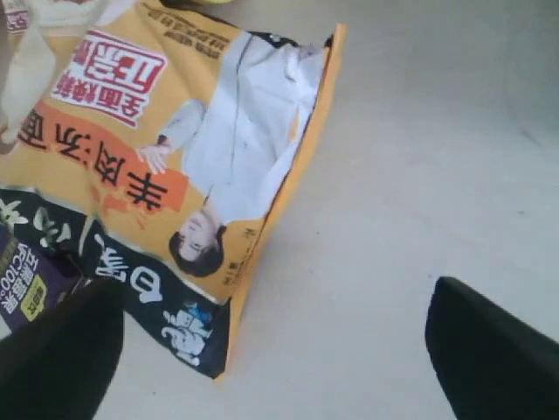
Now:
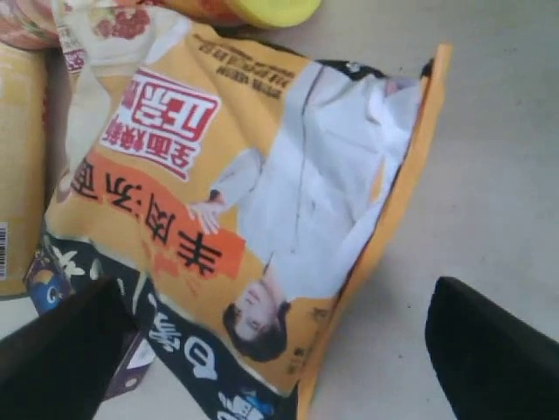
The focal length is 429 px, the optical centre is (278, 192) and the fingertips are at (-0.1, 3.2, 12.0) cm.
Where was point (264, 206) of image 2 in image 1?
[205, 147]
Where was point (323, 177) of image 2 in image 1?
[253, 122]
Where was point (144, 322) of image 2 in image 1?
[90, 261]
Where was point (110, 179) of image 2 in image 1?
[60, 130]
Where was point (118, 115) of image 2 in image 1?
[69, 71]
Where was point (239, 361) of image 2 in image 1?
[183, 279]
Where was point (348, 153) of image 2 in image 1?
[272, 103]
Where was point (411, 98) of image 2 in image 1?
[318, 63]
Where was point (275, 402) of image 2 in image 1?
[213, 311]
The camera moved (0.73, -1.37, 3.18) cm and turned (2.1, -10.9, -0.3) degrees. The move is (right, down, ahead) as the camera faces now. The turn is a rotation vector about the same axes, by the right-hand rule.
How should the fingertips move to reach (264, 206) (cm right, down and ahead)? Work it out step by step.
Same point in image 1: (205, 147)
Lens distortion: small
With the camera's turn undone = (205, 147) rotated by (-2.1, 10.9, 0.3) degrees = (288, 163)
Parallax in y = 163 - 206 = -43 px
Pixels from centre = 163 - 192 = -29 px
Depth = (focal length * move down - pixels from centre * move ahead) / parallax = (429 * (-1.37) - (-29) * 3.18) / (-43) = (-587.73 - (-92.22)) / (-43) = -495.51 / (-43) = 11.5 cm
Right of the camera = (x - centre x) * depth / focal length = (264 - 278) * 11.5 / 429 = -0.4 cm
Down from the camera = (y - centre y) * depth / focal length = (206 - 192) * 11.5 / 429 = 0.4 cm
Offset = (right, down, depth) - fingertips = (-0.4, 0.4, 11.5) - (-0.1, 3.2, 12.0) = (-0.3, -2.8, -0.5) cm
Between the fingers? no
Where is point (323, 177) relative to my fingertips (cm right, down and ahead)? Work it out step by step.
Same point in image 1: (253, 122)
Lens distortion: small
With the camera's turn undone = (253, 122) rotated by (-2.1, 10.9, 0.3) degrees = (335, 138)
Parallax in y = 138 - 177 = -39 px
Pixels from centre = 138 - 192 = -54 px
Depth = (focal length * move down - pixels from centre * move ahead) / parallax = (429 * (-1.37) - (-54) * 3.18) / (-39) = (-587.73 - (-171.72)) / (-39) = -416.01 / (-39) = 10.7 cm
Right of the camera = (x - centre x) * depth / focal length = (323 - 278) * 10.7 / 429 = 1.1 cm
Down from the camera = (y - centre y) * depth / focal length = (177 - 192) * 10.7 / 429 = -0.4 cm
Offset = (right, down, depth) - fingertips = (1.1, -0.4, 10.7) - (-0.1, 3.2, 12.0) = (1.2, -3.6, -1.3) cm
Between the fingers? no
